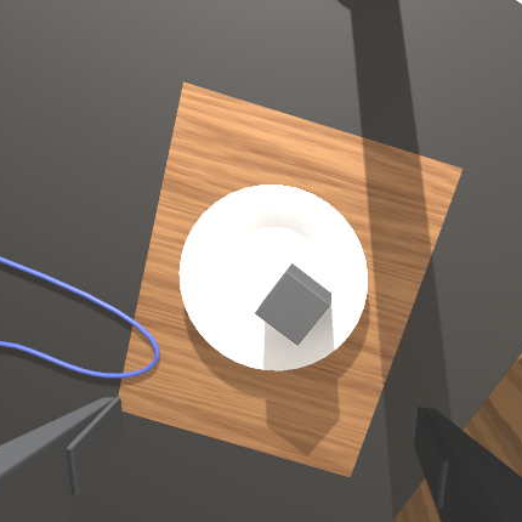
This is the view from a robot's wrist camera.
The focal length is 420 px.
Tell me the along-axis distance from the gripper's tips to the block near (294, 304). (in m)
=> 0.259 m
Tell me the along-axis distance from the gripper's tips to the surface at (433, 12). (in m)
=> 0.322 m
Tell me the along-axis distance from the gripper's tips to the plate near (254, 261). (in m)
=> 0.317 m
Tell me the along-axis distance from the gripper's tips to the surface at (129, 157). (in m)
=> 0.328 m
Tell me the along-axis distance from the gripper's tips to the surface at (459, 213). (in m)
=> 0.316 m
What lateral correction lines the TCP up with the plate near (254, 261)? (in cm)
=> 5.4 cm to the left
